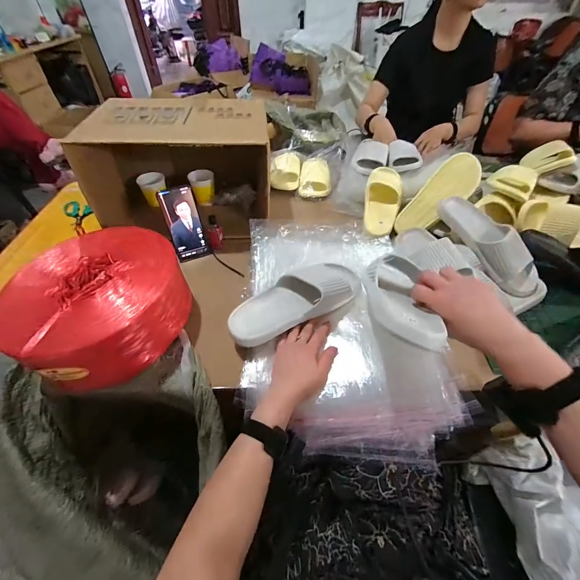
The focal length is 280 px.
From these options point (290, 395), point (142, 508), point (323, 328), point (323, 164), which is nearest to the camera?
point (290, 395)

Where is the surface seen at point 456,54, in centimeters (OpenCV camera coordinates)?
(63.5, -89.9, 108.6)

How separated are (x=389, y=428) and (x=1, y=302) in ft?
2.028

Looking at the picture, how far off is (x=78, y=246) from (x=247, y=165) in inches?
20.69

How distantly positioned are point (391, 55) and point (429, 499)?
1.527 metres

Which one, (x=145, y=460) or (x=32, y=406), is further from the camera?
(x=145, y=460)

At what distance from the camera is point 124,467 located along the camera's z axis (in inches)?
27.07

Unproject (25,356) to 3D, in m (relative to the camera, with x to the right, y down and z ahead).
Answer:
(-0.360, 0.091, 0.386)

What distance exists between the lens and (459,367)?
0.506 meters

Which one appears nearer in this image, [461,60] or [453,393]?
[453,393]

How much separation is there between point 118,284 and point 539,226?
3.073ft

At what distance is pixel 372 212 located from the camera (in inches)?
31.07

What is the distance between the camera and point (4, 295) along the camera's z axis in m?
0.427

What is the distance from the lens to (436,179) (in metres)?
0.759

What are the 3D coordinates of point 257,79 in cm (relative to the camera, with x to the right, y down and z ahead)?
(-26.9, -171.8, 232.3)

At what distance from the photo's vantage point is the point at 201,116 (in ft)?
2.199

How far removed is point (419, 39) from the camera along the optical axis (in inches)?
43.60

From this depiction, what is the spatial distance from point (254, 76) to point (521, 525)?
2894 mm

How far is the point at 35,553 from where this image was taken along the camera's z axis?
0.523m

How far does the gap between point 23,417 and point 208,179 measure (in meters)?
0.681

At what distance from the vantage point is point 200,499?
35.7cm

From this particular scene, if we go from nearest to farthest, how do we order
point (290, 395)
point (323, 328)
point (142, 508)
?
point (290, 395)
point (323, 328)
point (142, 508)

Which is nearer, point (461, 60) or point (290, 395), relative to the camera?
point (290, 395)
